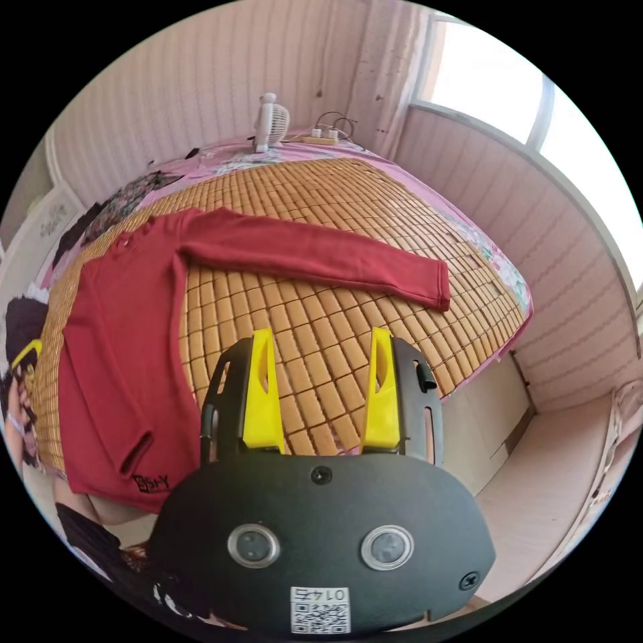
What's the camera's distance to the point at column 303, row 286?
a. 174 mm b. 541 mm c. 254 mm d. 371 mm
c. 254 mm
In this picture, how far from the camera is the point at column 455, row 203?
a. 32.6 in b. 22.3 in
a. 32.6 in
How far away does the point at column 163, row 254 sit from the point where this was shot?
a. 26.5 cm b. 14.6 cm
a. 26.5 cm
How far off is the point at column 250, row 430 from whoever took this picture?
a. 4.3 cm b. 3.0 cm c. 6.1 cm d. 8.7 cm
c. 6.1 cm
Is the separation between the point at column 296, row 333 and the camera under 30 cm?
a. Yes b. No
a. Yes
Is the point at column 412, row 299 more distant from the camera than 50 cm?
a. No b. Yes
a. No
